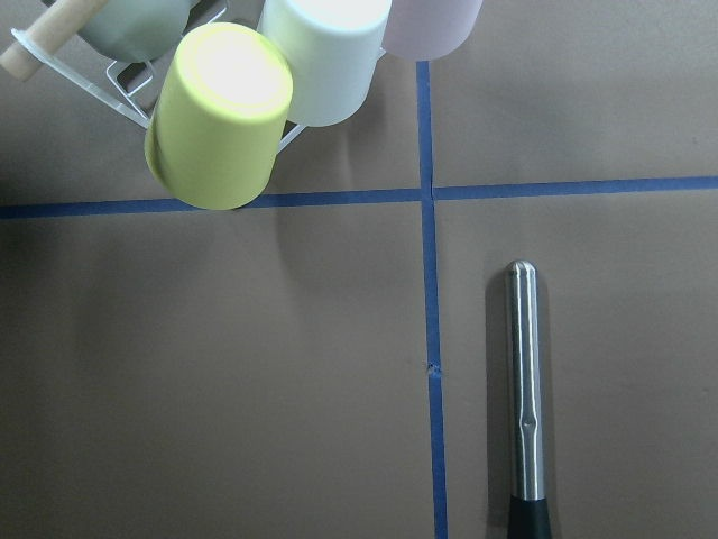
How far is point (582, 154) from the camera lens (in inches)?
15.61

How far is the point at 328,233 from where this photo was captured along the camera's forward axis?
39.8 cm

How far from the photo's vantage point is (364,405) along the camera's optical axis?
39.8 cm

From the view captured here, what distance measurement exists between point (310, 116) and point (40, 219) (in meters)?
0.24

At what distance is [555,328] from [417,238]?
4.93 inches

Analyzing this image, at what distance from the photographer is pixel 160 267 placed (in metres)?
0.40

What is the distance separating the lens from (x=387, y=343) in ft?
1.31

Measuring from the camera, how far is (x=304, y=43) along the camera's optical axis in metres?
0.25

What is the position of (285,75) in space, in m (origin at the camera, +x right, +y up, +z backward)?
(-0.037, 0.097, -0.259)

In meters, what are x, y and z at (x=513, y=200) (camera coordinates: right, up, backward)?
(0.117, 0.055, -0.397)

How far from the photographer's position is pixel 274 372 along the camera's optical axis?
399 millimetres

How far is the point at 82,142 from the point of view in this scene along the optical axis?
0.40 m

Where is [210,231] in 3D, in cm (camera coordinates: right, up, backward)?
(-11.4, 3.1, -39.9)

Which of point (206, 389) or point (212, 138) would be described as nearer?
point (212, 138)

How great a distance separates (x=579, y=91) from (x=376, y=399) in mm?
280

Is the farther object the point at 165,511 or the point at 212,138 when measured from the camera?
the point at 165,511

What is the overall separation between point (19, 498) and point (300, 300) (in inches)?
10.47

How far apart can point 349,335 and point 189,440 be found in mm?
147

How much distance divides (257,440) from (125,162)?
23.6 centimetres

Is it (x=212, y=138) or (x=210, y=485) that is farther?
(x=210, y=485)

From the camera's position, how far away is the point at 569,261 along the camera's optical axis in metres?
0.40
